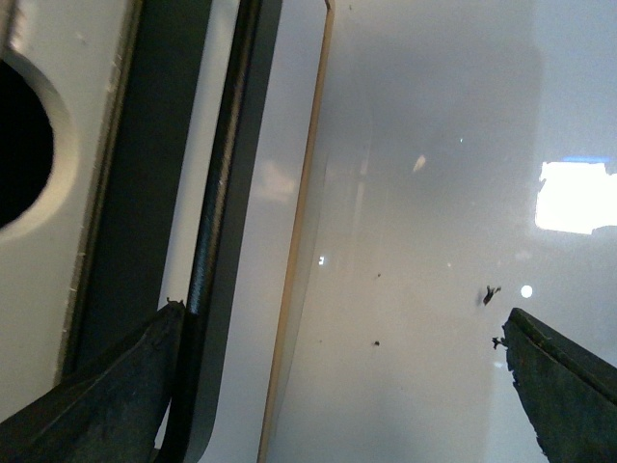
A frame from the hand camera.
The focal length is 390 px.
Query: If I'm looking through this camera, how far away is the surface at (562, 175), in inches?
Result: 8.9 inches.
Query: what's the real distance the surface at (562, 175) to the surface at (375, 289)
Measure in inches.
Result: 5.2 inches.
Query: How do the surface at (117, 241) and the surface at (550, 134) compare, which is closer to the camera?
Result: The surface at (117, 241).
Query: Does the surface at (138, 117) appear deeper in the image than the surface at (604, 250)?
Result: No.
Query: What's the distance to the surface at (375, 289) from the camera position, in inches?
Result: 10.0 inches.
